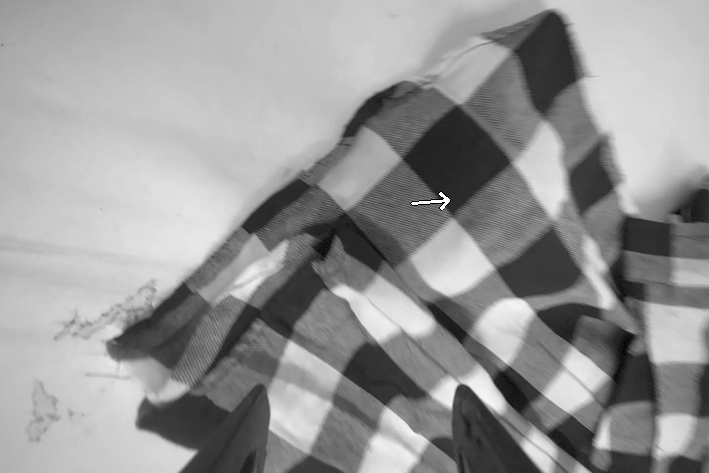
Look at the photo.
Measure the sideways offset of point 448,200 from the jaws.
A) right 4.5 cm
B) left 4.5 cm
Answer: A)
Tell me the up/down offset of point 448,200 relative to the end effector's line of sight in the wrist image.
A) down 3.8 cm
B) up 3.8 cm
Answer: B)
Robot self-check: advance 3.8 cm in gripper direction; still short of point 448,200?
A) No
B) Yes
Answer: B)
